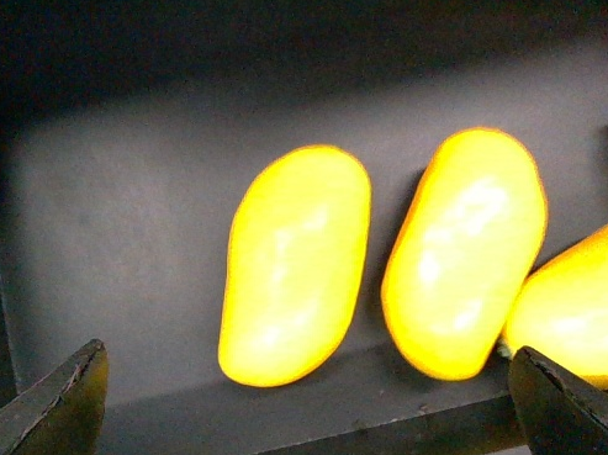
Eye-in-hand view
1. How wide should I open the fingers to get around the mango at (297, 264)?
About 5.4 centimeters across.
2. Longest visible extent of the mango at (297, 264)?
Best guess, 9.4 centimeters.
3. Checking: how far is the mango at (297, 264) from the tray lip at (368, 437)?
It comes to 7.7 centimeters.
